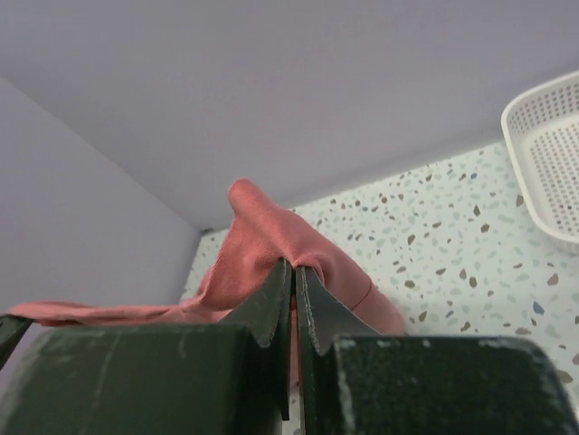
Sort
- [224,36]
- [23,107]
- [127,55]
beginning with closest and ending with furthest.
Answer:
[224,36] < [127,55] < [23,107]

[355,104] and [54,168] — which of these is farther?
[54,168]

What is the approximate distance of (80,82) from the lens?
2.648 feet

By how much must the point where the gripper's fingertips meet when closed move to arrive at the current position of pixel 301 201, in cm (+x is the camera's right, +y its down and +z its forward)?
(1.5, -7.9, 86.8)

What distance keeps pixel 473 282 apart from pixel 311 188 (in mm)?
501

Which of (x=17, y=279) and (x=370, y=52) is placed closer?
(x=370, y=52)

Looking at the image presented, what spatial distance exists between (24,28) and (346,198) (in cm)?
78.7

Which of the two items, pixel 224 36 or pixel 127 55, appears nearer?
pixel 224 36

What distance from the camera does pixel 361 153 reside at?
87.3 cm

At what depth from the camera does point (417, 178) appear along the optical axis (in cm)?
82.5

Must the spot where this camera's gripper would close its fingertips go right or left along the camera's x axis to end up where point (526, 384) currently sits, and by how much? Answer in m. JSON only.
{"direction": "right", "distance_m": 0.021}

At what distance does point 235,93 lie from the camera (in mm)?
777

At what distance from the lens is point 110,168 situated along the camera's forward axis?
3.351ft

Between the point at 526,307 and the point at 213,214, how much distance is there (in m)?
0.880

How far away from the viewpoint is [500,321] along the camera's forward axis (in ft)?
1.836

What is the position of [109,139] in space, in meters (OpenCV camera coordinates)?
(-0.502, -0.224, 0.943)

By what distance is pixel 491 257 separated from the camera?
0.625 m

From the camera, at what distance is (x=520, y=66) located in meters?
0.660

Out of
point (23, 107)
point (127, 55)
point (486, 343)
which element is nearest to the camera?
point (486, 343)

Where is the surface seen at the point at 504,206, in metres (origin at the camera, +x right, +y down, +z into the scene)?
(0.391, -0.032, 0.665)

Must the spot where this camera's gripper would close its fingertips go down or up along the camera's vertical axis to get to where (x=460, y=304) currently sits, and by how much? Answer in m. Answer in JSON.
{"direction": "down", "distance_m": 0.123}

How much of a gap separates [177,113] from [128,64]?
140 mm

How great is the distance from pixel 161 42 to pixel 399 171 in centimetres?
59.4

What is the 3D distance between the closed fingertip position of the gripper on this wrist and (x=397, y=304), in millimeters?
576

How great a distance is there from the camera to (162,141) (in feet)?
3.017

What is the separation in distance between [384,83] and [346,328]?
0.729 meters

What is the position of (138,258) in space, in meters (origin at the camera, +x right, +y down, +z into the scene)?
(-0.459, 0.103, 1.031)
